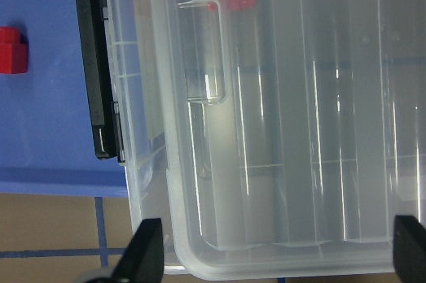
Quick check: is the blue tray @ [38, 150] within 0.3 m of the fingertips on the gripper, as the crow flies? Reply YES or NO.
NO
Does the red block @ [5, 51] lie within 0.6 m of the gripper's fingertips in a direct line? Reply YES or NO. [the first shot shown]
YES
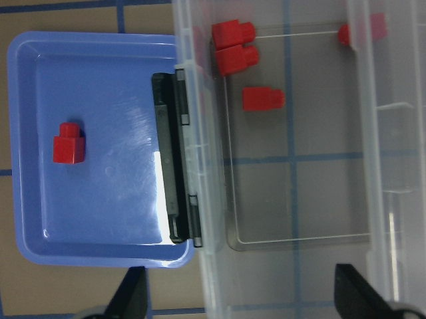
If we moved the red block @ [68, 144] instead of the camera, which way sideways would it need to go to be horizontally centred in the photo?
right
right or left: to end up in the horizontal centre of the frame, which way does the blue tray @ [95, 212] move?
right
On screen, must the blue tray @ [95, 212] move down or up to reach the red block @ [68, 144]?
up
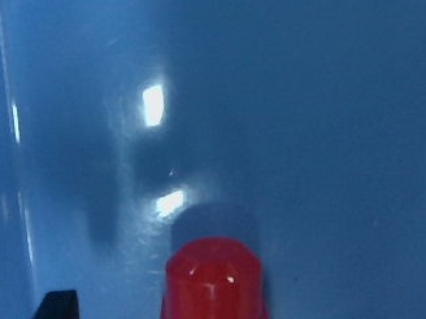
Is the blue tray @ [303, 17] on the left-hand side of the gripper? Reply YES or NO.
NO
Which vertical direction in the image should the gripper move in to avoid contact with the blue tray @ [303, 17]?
down
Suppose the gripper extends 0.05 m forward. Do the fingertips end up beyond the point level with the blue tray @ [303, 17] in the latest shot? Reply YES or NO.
YES
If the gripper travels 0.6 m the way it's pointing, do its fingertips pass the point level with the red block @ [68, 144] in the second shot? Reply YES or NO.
YES
